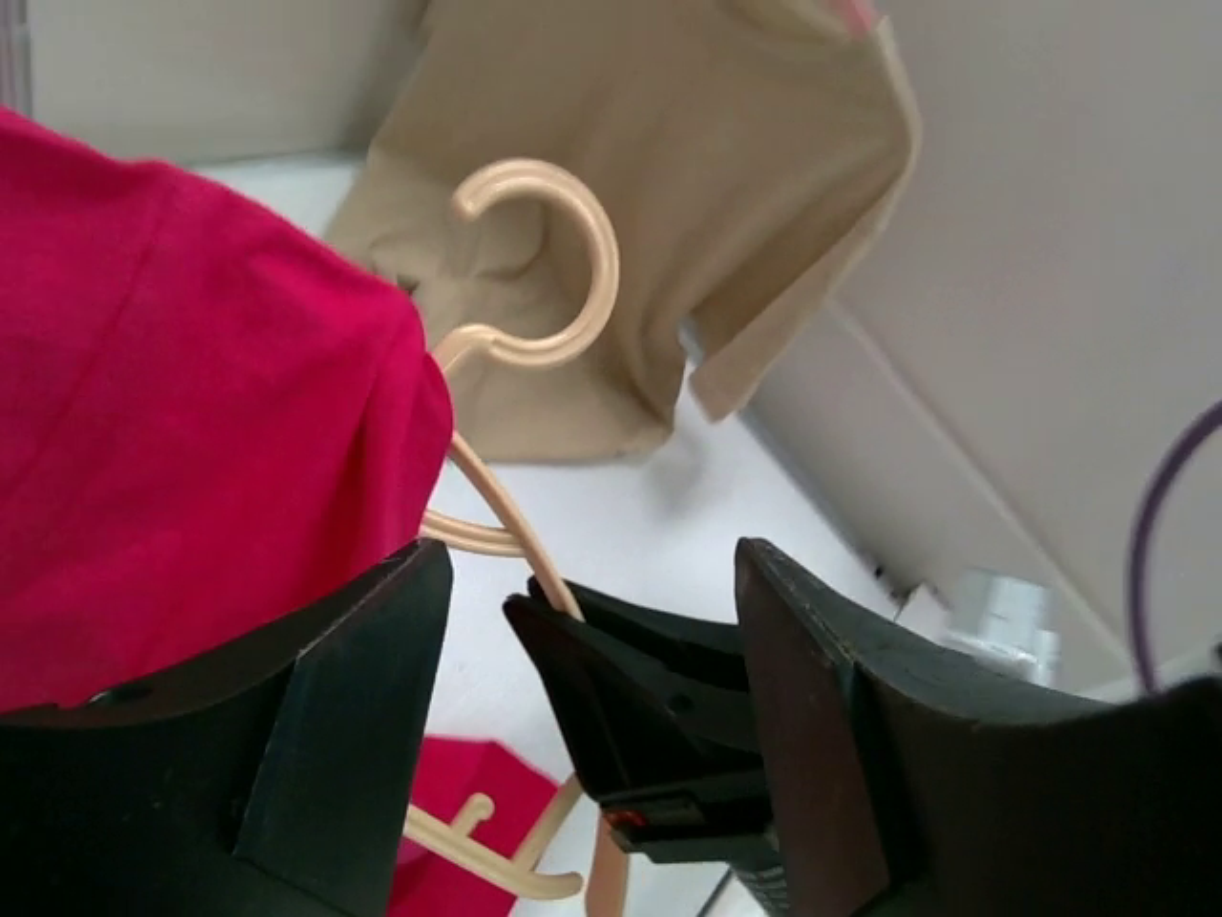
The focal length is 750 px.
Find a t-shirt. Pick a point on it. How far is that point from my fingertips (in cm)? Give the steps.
Where the fingertips would meet: at (586, 551), depth ≈ 14.9 cm
T-shirt: at (745, 144), depth ≈ 57.4 cm
Ahead = object depth − fingertip depth = 57.4 − 14.9 = 42.5 cm
Right of the fingertips ≈ 10.6 cm
Down from the fingertips ≈ -26.7 cm
Straight-line distance = √(ahead² + right² + down²) = √(42.5² + 10.6² + (-26.7)²) = 51.3 cm
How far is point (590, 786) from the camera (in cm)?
27.1
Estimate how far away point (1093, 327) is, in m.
0.645
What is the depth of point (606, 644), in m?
0.258
